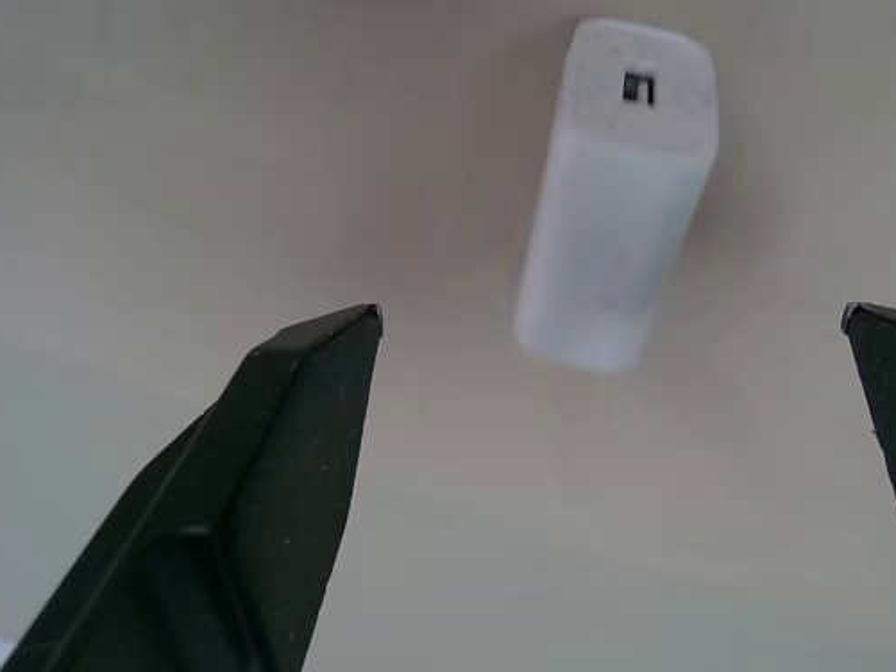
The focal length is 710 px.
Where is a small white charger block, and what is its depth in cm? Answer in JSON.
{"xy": [632, 151], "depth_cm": 10.2}
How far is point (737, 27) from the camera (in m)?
0.114
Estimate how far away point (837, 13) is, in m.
0.111
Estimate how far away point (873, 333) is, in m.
0.098
